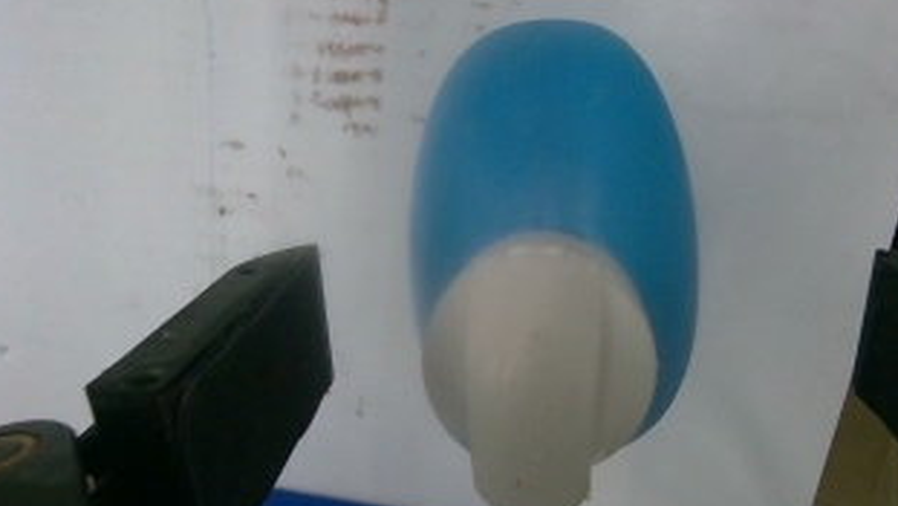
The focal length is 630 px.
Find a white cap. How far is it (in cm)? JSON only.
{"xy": [538, 388], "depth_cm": 7.3}
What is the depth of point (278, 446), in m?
0.083
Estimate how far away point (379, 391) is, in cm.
30.2
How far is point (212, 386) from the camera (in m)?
0.067
